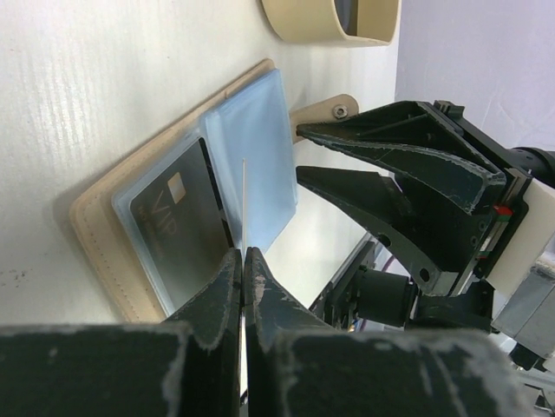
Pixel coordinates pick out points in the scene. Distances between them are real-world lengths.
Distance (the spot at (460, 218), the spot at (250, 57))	14.4 cm
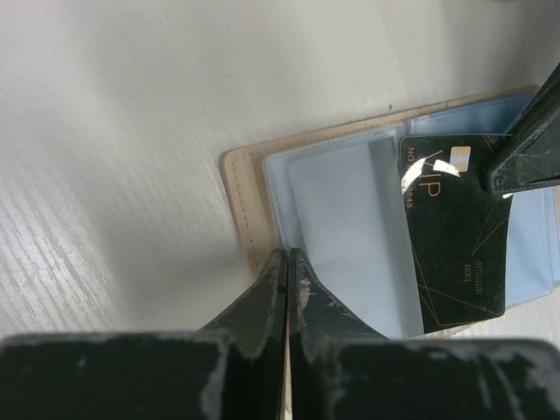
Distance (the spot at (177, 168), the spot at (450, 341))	12.1 cm
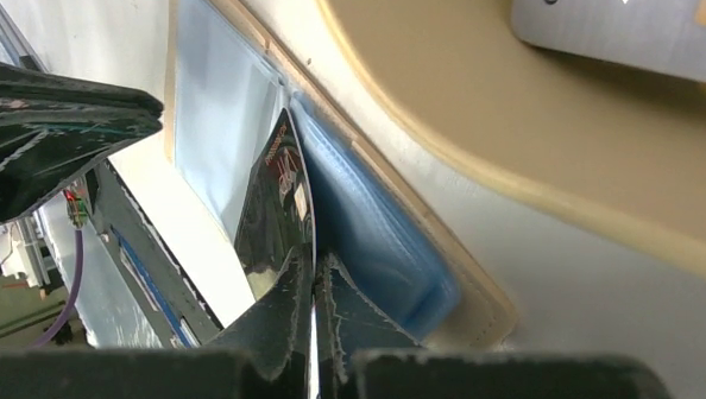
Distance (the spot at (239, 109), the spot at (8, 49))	57.0 cm
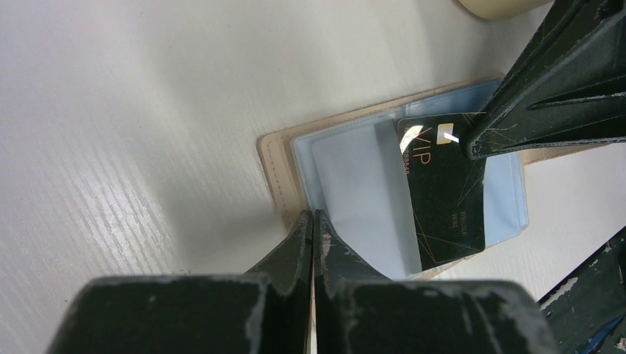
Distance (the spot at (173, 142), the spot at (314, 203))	6.7 cm
